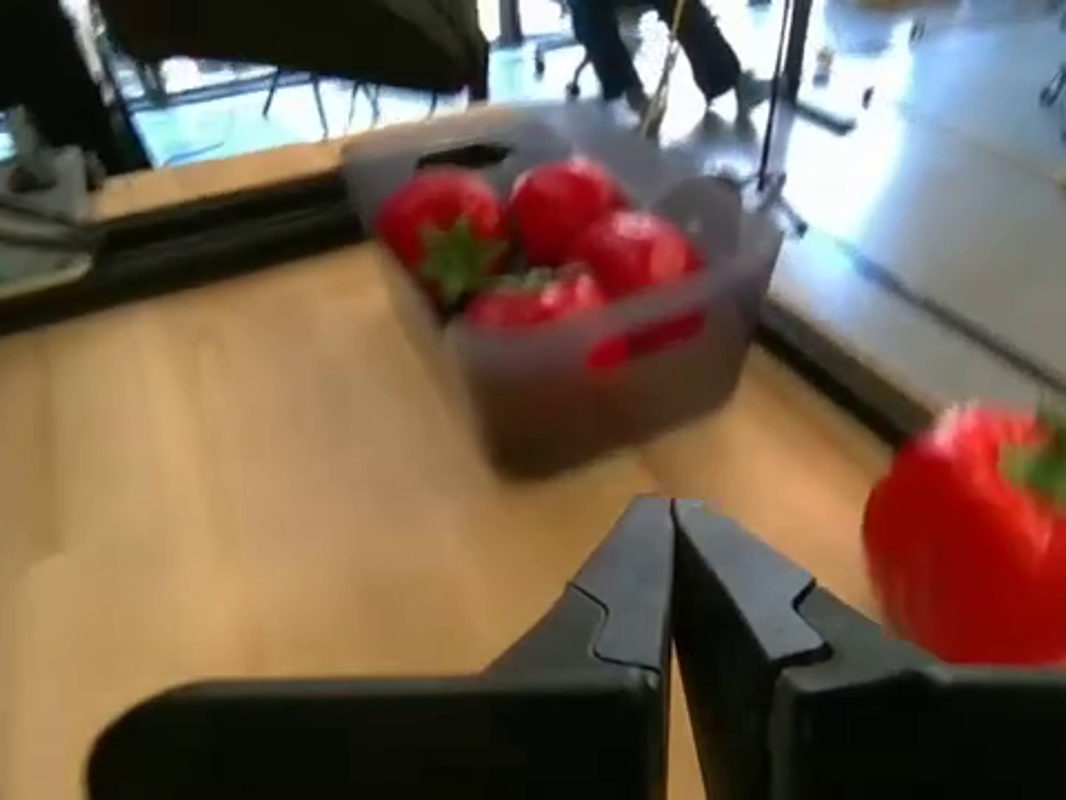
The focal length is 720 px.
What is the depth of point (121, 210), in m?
0.478
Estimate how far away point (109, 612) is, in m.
0.253
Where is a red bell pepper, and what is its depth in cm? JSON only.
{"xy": [1024, 545], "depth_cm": 18.4}
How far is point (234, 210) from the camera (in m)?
0.443
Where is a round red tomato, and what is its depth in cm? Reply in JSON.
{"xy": [565, 196], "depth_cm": 35.1}
